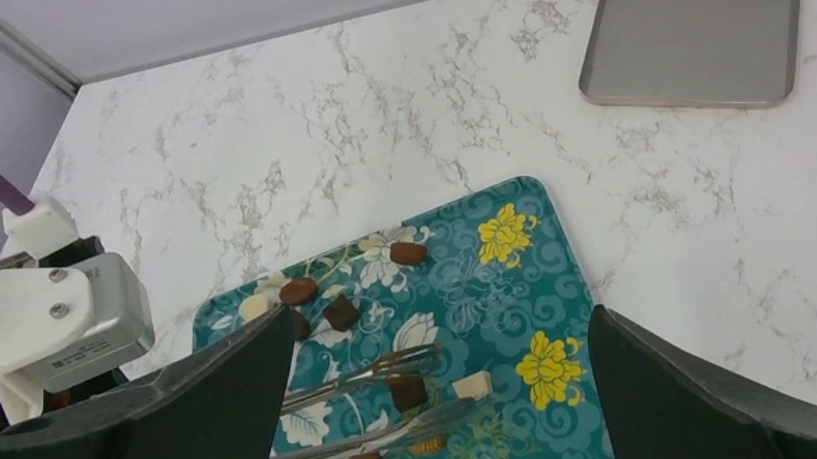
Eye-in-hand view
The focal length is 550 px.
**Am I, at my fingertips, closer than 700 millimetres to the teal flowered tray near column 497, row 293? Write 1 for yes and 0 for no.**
1

